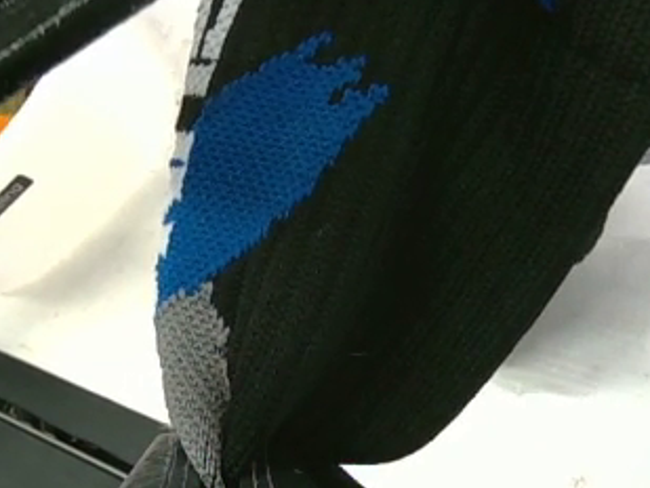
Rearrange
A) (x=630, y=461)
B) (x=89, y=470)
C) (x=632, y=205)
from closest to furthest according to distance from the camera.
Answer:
(x=630, y=461)
(x=632, y=205)
(x=89, y=470)

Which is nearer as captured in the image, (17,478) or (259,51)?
(259,51)

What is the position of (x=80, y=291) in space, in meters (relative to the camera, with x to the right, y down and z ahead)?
(-0.180, 0.034, 0.597)

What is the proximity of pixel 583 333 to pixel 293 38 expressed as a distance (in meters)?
0.383

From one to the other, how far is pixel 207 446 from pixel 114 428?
0.472m

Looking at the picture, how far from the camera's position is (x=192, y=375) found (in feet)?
0.355

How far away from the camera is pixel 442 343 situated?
0.118 m

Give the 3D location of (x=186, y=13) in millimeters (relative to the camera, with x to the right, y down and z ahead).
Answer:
(-105, -171, 633)

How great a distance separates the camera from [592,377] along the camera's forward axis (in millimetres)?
447

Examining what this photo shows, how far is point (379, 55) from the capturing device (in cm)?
10.4

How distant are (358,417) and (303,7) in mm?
56

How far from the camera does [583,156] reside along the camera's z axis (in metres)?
0.105

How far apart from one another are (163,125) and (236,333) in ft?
1.669

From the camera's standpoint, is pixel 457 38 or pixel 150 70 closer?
pixel 457 38

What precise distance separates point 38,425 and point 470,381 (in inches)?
20.95

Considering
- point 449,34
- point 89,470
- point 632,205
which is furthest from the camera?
point 89,470

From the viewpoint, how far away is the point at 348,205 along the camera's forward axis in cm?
10.6

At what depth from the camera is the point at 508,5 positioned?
10.2 centimetres

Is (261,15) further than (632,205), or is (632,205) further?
(632,205)

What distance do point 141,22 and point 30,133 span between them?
0.659ft

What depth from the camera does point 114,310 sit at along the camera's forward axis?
58.2cm

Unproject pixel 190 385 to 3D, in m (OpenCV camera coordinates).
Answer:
(-0.018, 0.019, 0.109)

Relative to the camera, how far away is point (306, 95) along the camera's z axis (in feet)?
0.347
